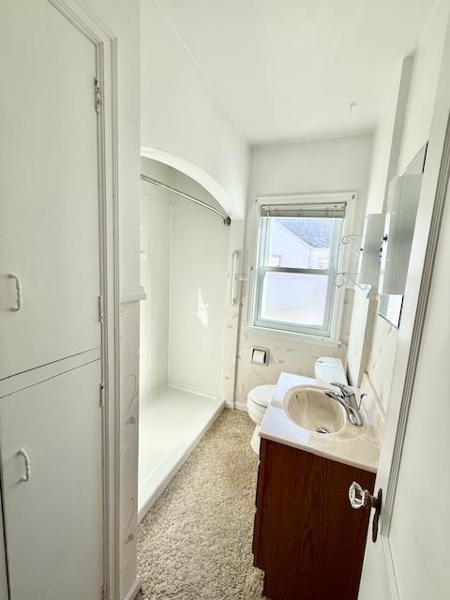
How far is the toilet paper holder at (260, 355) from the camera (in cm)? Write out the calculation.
Edges: (260, 347), (260, 365)
Actual span ≈ 17.4 cm
Span in pixels = 365 - 347 = 18 px
Focal length ≈ 260 px
Depth = focal length × actual span / span in pixels = 260 × 17.4 / 18 = 251.3 cm
